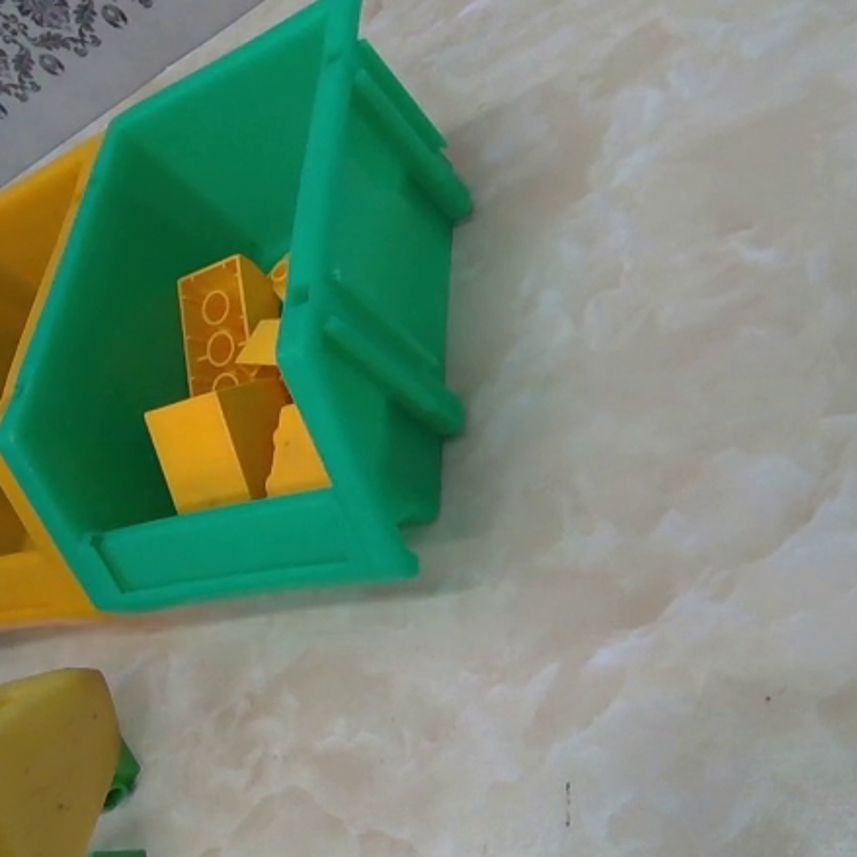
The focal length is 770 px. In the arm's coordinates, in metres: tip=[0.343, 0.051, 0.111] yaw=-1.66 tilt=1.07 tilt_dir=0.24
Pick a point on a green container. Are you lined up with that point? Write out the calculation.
Green container: pixel (235, 551)
Going straight down, the gripper lands at: (725, 775)
Gap right in the image: about -0.119 m
Gap up in the image: about 0.062 m
Image right, in the arm's axes = (cos(yaw), sin(yaw)) = (cos(-1.66), sin(-1.66)) = (-0.089, -0.996)
Image up, in the arm's axes = (-sin(yaw), cos(yaw)) = (0.996, -0.089)
Move = gap right * image right + gap up * image up = -0.119 * (-0.089, -0.996) + 0.062 * (0.996, -0.089) = (0.072, 0.113) m
Target = tip + move = (0.343, 0.051) + (0.072, 0.113) = (0.415, 0.164) m
Distance to move = sqrt(0.072^2 + 0.113^2) = 0.134 m
Lined up (within 0.02 m)? 0.134 >= 0.02, so no
